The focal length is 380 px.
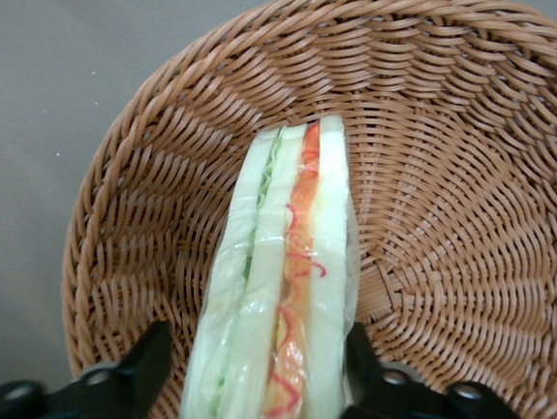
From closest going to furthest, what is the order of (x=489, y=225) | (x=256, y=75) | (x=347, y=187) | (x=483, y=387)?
(x=483, y=387), (x=347, y=187), (x=256, y=75), (x=489, y=225)

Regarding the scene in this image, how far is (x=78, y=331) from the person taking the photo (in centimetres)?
18.1

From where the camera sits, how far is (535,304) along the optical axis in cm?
20.4

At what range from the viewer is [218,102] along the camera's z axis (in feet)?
0.598

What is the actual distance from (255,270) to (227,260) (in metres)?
0.014

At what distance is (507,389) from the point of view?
20.8 centimetres

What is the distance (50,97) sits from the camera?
0.228m

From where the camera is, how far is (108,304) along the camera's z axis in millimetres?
191

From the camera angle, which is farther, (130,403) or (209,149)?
(209,149)

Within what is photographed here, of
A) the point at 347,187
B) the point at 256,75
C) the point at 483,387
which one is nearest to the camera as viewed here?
the point at 483,387

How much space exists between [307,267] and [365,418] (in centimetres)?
5.7

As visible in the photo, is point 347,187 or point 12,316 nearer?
point 347,187

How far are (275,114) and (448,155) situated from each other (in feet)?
0.316

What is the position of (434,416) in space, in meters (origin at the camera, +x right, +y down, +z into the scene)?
(0.042, 0.055, 0.098)

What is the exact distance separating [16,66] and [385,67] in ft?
0.698

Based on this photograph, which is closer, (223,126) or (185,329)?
(223,126)

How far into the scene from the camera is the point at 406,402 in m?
0.098

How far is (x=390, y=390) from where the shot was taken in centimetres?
10.3

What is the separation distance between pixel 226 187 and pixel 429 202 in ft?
0.372

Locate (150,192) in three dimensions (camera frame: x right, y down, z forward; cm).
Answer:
(-6.6, -0.9, 19.5)

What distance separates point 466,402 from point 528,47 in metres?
0.142

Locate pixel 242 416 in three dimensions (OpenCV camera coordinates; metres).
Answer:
(-0.010, 0.059, 0.106)

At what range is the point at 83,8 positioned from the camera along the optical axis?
8.71 inches
